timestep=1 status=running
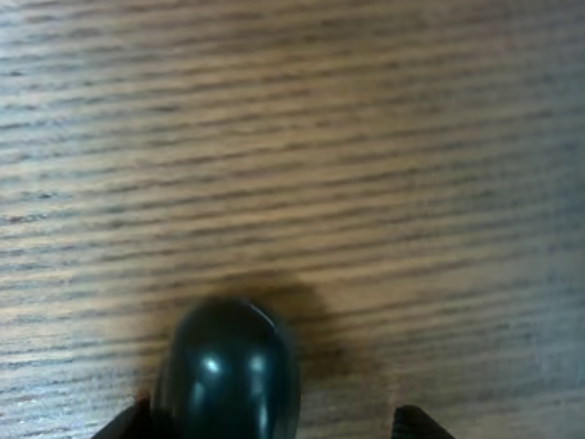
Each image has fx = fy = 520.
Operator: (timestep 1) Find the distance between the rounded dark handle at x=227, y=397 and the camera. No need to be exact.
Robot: 8 centimetres
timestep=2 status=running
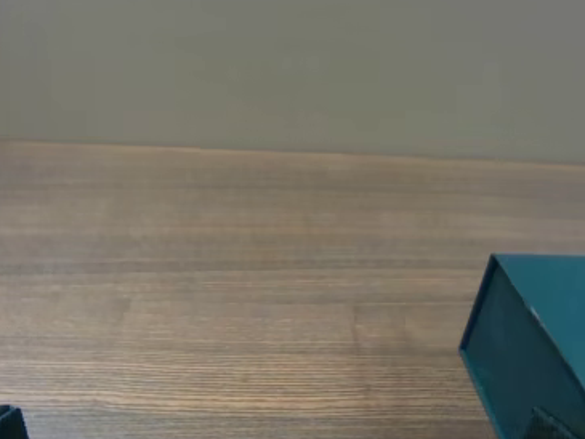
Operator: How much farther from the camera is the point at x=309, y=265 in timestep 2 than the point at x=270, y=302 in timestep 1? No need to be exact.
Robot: 34 centimetres
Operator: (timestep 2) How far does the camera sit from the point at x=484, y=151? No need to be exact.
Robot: 65 centimetres
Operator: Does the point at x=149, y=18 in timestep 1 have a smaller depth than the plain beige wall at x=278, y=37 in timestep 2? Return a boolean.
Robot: true
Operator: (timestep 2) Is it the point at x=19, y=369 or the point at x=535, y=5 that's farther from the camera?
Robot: the point at x=535, y=5
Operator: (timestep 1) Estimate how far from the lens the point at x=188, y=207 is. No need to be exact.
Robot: 9 centimetres
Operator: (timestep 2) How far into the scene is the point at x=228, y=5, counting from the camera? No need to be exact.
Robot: 54 centimetres
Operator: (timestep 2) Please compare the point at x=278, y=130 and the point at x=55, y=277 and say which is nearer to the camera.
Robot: the point at x=55, y=277
